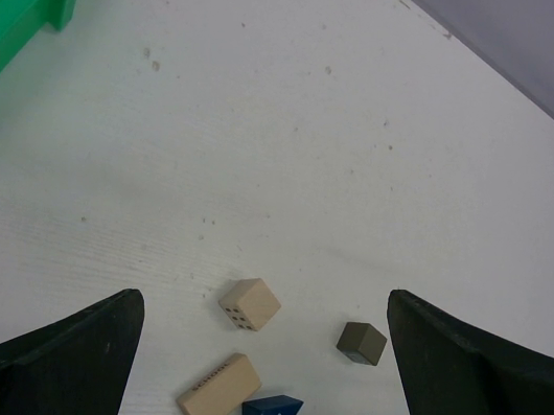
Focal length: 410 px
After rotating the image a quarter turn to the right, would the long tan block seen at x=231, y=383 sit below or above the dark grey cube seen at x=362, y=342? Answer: above
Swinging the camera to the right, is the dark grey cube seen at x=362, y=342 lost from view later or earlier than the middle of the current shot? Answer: later
